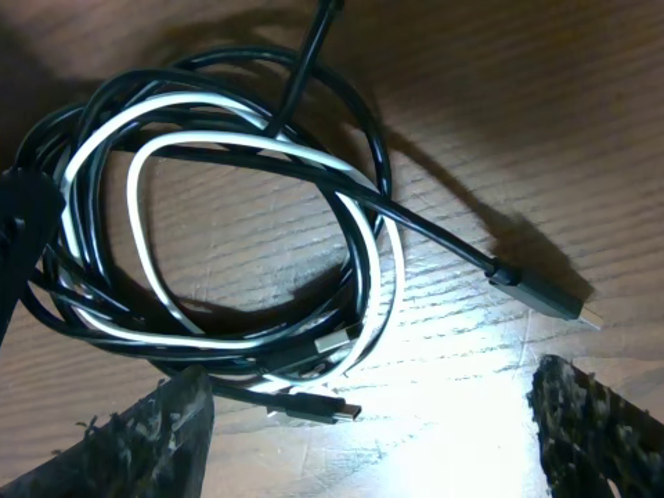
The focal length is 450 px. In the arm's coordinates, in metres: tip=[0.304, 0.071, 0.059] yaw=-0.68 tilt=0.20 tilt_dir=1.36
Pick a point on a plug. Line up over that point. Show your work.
Plug: at (548, 293)
Where the gripper would land: (380, 304)
Offset right in the picture ≈ 0.057 m
Offset up in the picture ≈ 0.006 m
Picture right, in the arm's axes = (cos(yaw), sin(yaw)) = (cos(-0.68), sin(-0.68)) = (0.778, -0.629)
Picture up, in the arm's axes = (-sin(yaw), cos(yaw)) = (0.629, 0.778)
Move = offset right · picture right + offset up · picture up = 0.057 · (0.778, -0.629) + 0.006 · (0.629, 0.778) = (0.048, -0.031) m
New position = tip + move = (0.304, 0.071) + (0.048, -0.031) = (0.352, 0.040) m
Distance to move = √(0.048² + (-0.031)²) = 0.057 m
Lined up before the move (within 0.02 m)? 0.057 ≥ 0.02, so no
